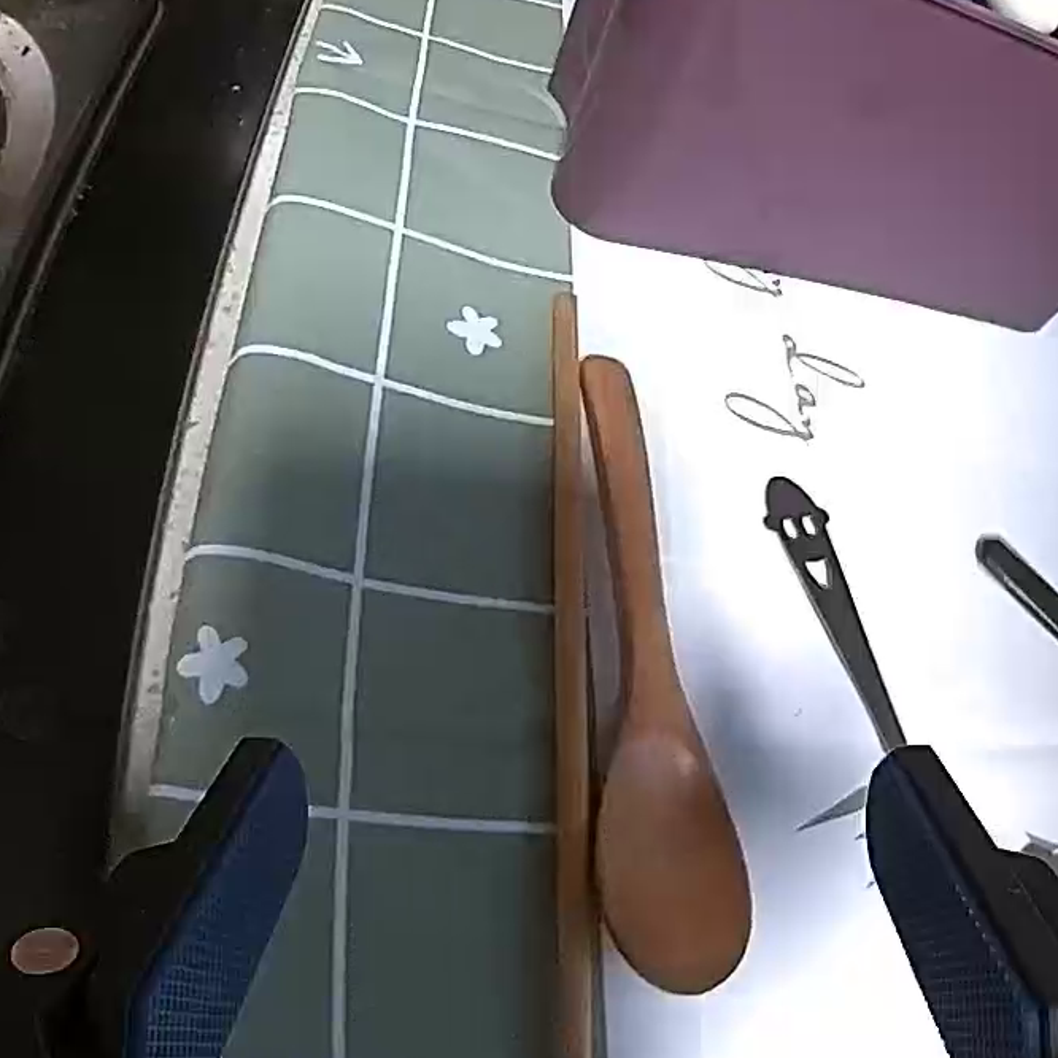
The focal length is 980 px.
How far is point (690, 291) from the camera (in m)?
0.267
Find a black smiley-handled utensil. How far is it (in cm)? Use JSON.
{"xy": [833, 596], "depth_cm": 22.5}
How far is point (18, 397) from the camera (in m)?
0.184
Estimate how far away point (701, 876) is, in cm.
17.2
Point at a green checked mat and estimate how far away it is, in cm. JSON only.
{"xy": [404, 532], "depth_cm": 19.9}
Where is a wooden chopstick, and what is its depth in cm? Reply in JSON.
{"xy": [571, 691], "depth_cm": 19.1}
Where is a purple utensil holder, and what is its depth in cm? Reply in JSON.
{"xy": [833, 119], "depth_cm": 22.7}
